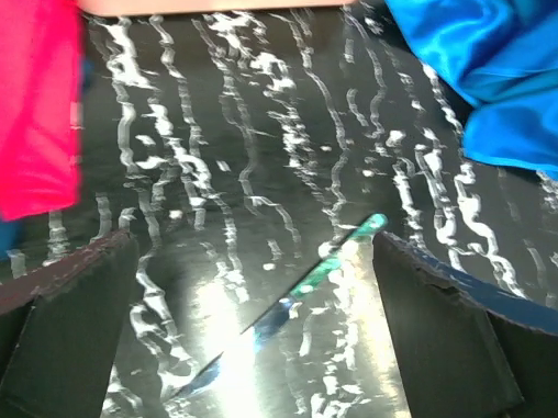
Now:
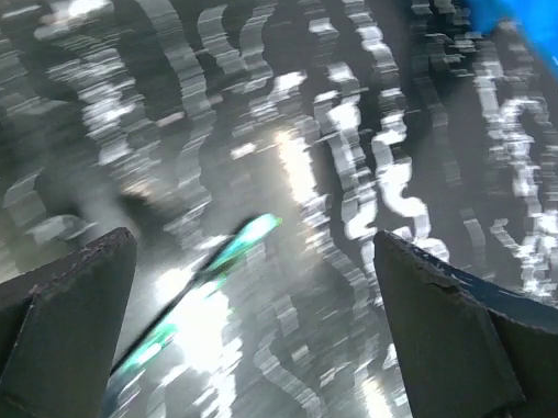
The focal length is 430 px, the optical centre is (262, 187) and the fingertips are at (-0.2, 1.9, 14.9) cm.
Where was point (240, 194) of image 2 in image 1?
[365, 199]
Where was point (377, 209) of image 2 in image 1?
[456, 226]
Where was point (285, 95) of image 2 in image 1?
[391, 144]
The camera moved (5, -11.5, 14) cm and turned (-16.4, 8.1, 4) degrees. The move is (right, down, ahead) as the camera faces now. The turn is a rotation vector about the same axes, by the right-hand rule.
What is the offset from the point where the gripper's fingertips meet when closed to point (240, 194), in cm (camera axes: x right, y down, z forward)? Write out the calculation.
Same point in image 1: (365, 199)
Lens distortion: small
Without the rotation = (365, 199) rotated by (16.4, -8.1, -4) degrees = (301, 69)
Shift in y = 69 − 194 = -125 px
Pixels from centre = 69 − 187 = -118 px
Depth = (focal length × move down − pixels from centre × move ahead) / shift = (430 × (-11.5) − (-118) × 14) / (-125) = (-4945 − (-1652)) / (-125) = -3293 / (-125) = 26.3 cm
Right of the camera = (x − centre x) × depth / focal length = (240 − 262) × 26.3 / 430 = -1.3 cm
Down from the camera = (y − centre y) × depth / focal length = (194 − 187) × 26.3 / 430 = 0.4 cm
Offset = (right, down, depth) − fingertips = (-1.3, 0.4, 26.3) − (-0.2, 1.9, 14.9) = (-1.1, -1.5, 11.4) cm
Between the fingers? no
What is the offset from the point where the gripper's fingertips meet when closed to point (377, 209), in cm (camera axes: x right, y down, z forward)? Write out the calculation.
Same point in image 1: (456, 226)
Lens distortion: small
Without the rotation = (456, 226) rotated by (16.4, -8.1, -4) degrees = (387, 92)
Shift in y = 92 − 209 = -117 px
Pixels from centre = 92 − 187 = -95 px
Depth = (focal length × move down − pixels from centre × move ahead) / shift = (430 × (-11.5) − (-95) × 14) / (-117) = (-4945 − (-1330)) / (-117) = -3615 / (-117) = 30.9 cm
Right of the camera = (x − centre x) × depth / focal length = (377 − 262) × 30.9 / 430 = 8.3 cm
Down from the camera = (y − centre y) × depth / focal length = (209 − 187) × 30.9 / 430 = 1.6 cm
Offset = (right, down, depth) − fingertips = (8.3, 1.6, 30.9) − (-0.2, 1.9, 14.9) = (8.5, -0.3, 16.0) cm
Between the fingers? no
